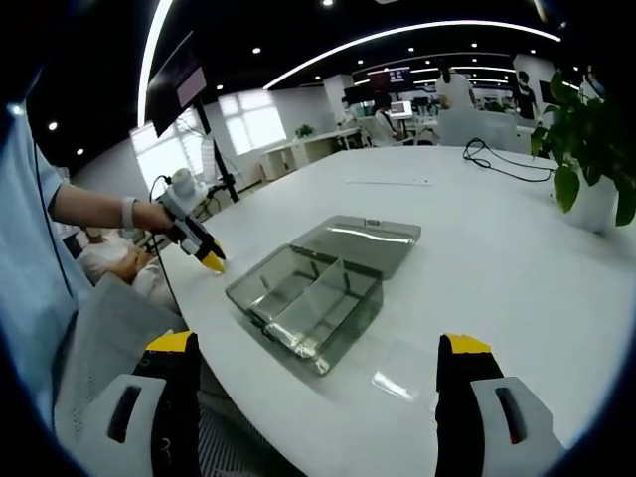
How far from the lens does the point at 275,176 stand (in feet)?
15.067

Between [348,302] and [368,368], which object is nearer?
[368,368]

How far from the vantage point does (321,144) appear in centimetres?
379.3

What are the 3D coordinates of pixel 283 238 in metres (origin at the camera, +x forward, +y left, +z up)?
(0.433, 0.073, 0.012)

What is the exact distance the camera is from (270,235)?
46.2 centimetres

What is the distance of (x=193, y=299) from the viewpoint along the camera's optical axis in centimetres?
33.0

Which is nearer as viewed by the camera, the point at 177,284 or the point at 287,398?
the point at 287,398

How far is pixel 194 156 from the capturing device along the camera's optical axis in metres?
3.782

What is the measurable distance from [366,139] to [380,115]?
7.570 ft

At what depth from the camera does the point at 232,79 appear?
3.511 meters

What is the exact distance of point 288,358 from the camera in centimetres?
19.6

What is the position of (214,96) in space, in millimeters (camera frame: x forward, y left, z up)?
(3635, 2476, 3482)

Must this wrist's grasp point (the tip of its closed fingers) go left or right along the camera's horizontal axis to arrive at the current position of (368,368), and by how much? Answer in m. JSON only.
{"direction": "right", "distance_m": 0.041}

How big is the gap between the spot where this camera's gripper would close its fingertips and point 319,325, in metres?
0.101

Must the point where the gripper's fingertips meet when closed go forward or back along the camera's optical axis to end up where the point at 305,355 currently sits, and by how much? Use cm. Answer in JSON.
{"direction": "forward", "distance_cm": 2.1}

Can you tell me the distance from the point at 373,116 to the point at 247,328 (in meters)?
2.153

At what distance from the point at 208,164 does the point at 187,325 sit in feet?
2.811

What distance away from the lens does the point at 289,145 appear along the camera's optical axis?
3.860 meters

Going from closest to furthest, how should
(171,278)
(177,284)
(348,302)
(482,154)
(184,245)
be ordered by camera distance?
(348,302)
(184,245)
(177,284)
(171,278)
(482,154)

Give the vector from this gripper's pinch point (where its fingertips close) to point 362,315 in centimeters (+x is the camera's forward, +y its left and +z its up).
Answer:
(6.1, -3.7, -0.6)

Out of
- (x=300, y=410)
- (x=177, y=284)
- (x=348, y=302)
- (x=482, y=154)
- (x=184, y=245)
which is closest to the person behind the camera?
(x=300, y=410)

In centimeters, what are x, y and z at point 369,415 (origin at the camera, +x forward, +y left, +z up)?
(12.5, -4.1, -14.0)

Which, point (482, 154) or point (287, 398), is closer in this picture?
point (287, 398)

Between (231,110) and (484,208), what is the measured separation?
5399mm

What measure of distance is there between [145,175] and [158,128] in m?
3.670

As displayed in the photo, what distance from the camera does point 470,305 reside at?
178 mm

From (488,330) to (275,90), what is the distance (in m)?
6.225
